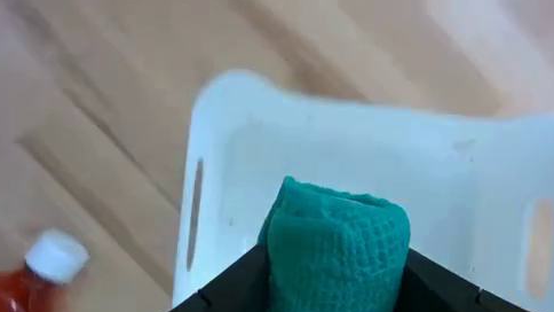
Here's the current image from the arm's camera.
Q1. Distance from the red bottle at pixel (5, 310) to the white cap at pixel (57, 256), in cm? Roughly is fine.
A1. 4 centimeters.

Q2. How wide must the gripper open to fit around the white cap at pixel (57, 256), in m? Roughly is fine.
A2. 0.03 meters.

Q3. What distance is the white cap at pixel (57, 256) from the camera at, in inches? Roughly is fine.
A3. 9 inches.

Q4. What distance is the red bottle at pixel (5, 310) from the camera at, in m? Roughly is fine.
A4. 0.22 meters.

